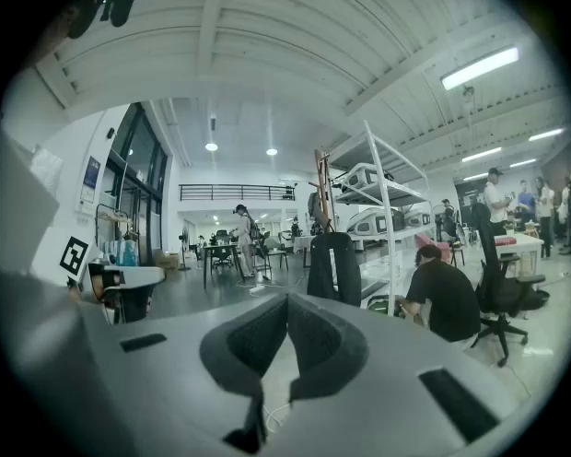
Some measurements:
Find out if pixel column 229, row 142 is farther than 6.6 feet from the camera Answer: yep
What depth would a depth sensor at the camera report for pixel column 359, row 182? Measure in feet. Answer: approximately 3.5 feet
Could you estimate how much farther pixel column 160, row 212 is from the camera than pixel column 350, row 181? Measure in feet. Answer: approximately 10.1 feet
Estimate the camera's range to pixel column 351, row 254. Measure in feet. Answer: approximately 2.5 feet
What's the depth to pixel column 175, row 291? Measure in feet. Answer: approximately 6.3 feet
